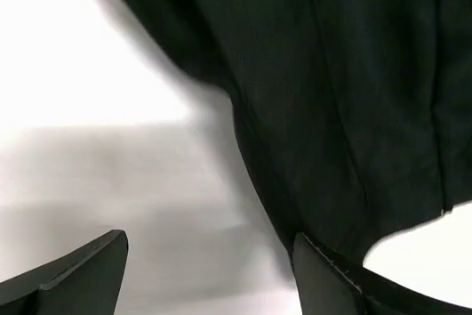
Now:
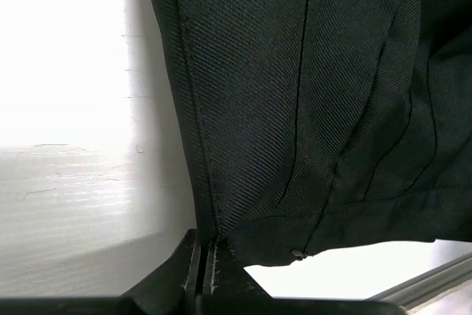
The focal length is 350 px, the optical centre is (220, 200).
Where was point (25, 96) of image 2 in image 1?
[128, 128]
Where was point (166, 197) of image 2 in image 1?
[239, 213]
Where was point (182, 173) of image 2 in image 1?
[255, 193]
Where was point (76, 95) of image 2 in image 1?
[167, 127]
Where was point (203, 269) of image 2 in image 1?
on the gripper
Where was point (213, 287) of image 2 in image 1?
on the gripper
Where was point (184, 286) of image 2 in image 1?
on the gripper
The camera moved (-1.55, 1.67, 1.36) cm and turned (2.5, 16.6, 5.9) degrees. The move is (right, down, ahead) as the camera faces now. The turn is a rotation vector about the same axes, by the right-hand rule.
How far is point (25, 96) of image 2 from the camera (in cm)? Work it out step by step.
Same point in image 1: (128, 128)
Lens distortion: small
Without the rotation = (128, 128) rotated by (-2.5, -16.6, -5.9) degrees = (1, 152)
Parallax in y = 152 − 96 = 56 px
Pixels from centre = 152 − 200 = -48 px
Depth = (focal length × move down − pixels from centre × move ahead) ÷ parallax = (350 × 1.67 − (-48) × 1.36) ÷ 56 = (584.5 − (-65.28)) ÷ 56 = 649.78 ÷ 56 = 11.6 cm
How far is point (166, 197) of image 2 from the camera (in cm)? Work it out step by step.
Same point in image 1: (239, 213)
Lens distortion: small
Without the rotation = (239, 213) rotated by (-2.5, -16.6, -5.9) degrees = (138, 232)
Parallax in y = 232 − 197 = 35 px
Pixels from centre = 232 − 200 = 32 px
Depth = (focal length × move down − pixels from centre × move ahead) ÷ parallax = (350 × 1.67 − 32 × 1.36) ÷ 35 = (584.5 − 43.52) ÷ 35 = 540.98 ÷ 35 = 15.5 cm
